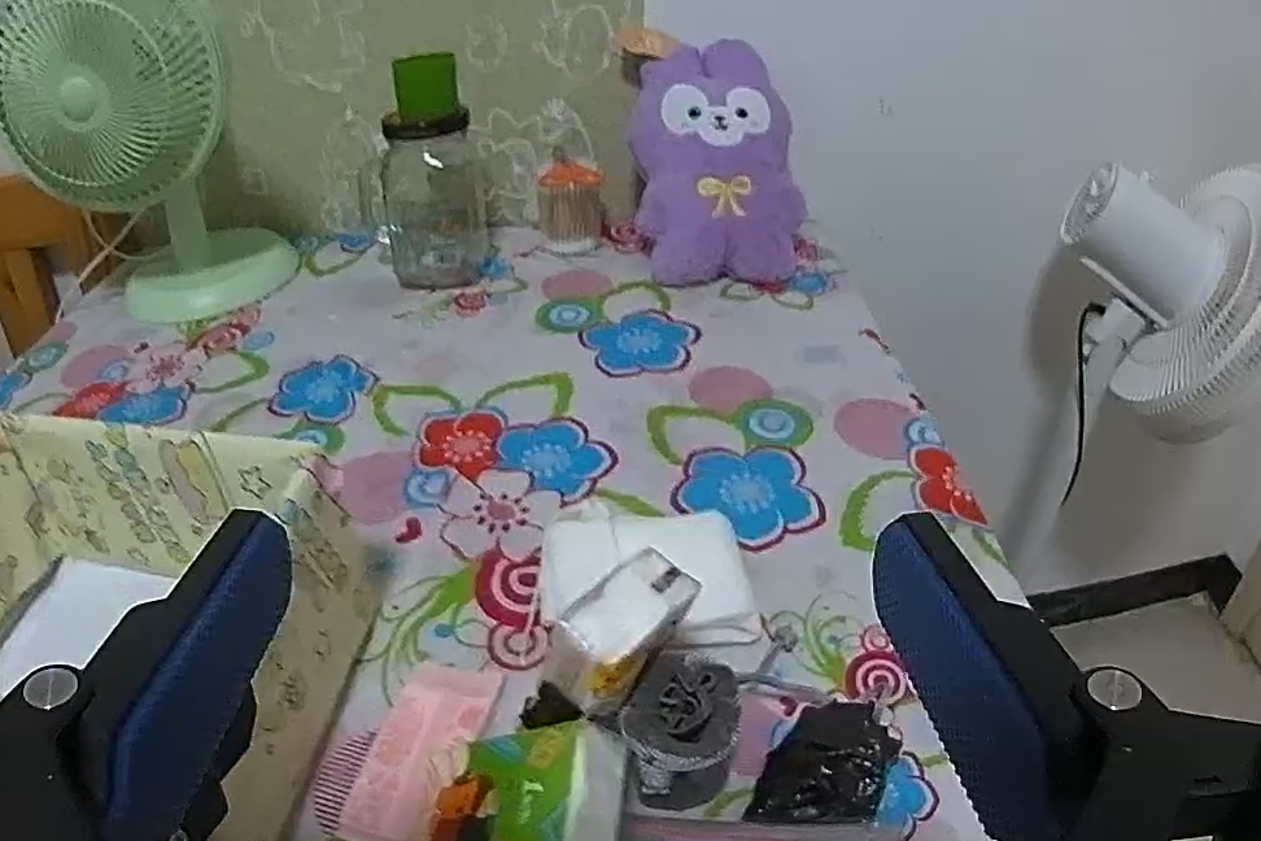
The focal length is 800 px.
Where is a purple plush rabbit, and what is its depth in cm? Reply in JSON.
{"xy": [720, 207], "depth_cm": 61.8}
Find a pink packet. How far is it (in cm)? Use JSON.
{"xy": [440, 710], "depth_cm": 29.9}
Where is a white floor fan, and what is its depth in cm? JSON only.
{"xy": [1218, 277], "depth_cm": 55.5}
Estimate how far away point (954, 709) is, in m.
0.080
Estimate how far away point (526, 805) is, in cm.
22.0
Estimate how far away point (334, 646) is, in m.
0.289
